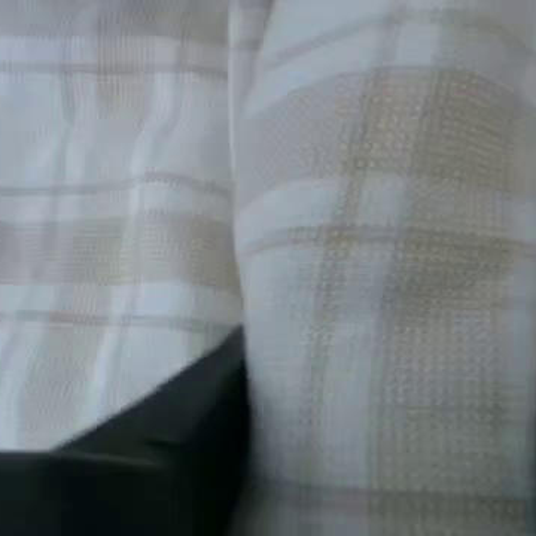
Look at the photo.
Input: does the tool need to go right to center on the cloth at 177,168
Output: nope
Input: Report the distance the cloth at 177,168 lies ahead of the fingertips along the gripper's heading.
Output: The cloth at 177,168 is 0.045 meters ahead.
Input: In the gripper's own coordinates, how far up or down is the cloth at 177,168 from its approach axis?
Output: It's 0.036 meters up in the gripper's frame.
